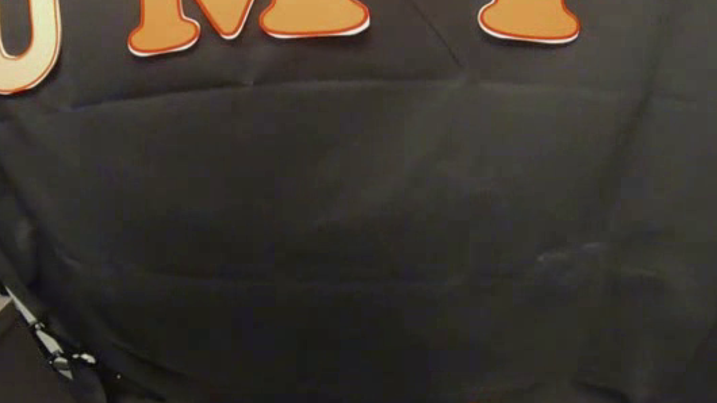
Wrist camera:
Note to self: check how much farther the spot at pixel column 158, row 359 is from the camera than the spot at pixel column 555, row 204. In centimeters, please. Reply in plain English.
About 20.9 centimeters.

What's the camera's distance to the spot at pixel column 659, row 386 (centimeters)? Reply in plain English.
81.7 centimeters.

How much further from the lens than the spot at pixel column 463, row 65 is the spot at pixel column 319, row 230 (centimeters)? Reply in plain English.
It's 11.5 centimeters farther away.

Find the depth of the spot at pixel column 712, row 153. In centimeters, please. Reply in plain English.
The camera is 63.4 centimeters from the spot at pixel column 712, row 153.

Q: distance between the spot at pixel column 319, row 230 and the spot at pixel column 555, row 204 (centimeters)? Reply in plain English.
approx 41.0 centimeters

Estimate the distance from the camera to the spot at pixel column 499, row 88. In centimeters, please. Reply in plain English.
Estimated at 65.0 centimeters.

